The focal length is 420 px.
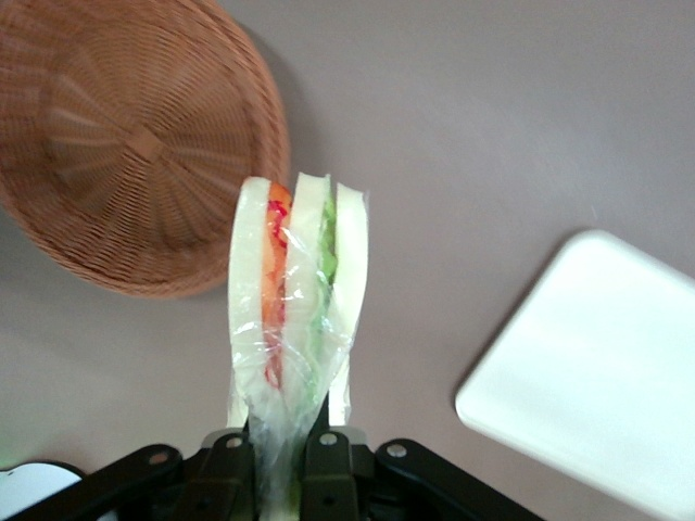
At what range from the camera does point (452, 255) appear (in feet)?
1.479

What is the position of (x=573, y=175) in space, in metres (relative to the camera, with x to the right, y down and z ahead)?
(0.222, -0.090, 0.416)

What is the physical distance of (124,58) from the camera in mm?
392

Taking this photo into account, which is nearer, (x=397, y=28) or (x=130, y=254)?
(x=397, y=28)

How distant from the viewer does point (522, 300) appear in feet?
1.517

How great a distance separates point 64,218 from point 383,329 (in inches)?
14.15

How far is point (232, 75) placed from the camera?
1.256 feet

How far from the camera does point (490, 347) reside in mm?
483

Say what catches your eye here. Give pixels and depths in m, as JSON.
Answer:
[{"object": "sandwich", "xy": [295, 294], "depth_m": 0.131}, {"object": "basket", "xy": [131, 142], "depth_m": 0.417}]

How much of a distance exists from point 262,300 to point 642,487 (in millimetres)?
630

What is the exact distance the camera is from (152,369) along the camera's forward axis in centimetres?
52.1

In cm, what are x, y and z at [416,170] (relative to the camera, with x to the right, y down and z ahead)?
(6.6, -9.6, 42.5)

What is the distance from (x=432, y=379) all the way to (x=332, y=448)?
417mm

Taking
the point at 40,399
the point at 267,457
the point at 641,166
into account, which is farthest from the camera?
the point at 40,399

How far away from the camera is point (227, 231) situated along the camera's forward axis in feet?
1.416

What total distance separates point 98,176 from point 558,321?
0.515 metres

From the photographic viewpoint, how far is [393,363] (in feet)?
1.634

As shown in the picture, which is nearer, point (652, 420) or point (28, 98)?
point (28, 98)
